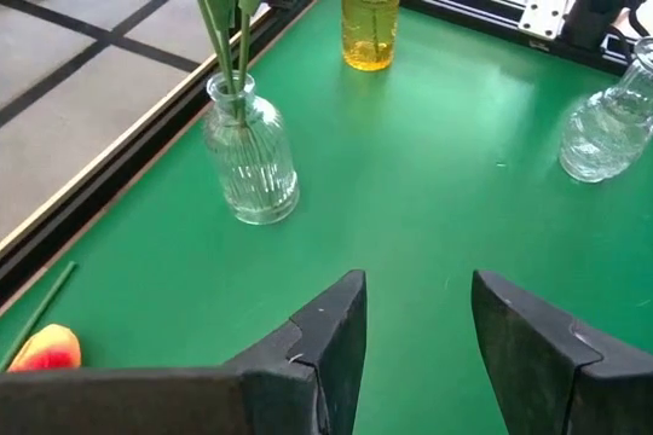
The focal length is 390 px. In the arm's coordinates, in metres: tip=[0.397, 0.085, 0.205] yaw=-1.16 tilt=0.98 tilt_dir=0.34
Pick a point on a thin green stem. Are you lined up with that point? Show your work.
Thin green stem: pixel (69, 270)
Spot straight below the gripper: (369, 416)
Gap right in the picture ≈ -0.239 m
Gap up in the picture ≈ 0.097 m
Picture right, in the arm's axes = (cos(yaw), sin(yaw)) = (cos(-1.16), sin(-1.16)) = (0.399, -0.917)
Picture up, in the arm's axes = (-sin(yaw), cos(yaw)) = (0.917, 0.399)
Move = gap right × picture right + gap up × picture up = -0.239 × (0.399, -0.917) + 0.097 × (0.917, 0.399) = (-0.006, 0.258) m
New position = tip + move = (0.397, 0.085) + (-0.006, 0.258) = (0.391, 0.343) m
Length of the move = √((-0.006)² + 0.258²) = 0.258 m
Lined up (within 0.02 m)? 0.258 ≥ 0.02, so no
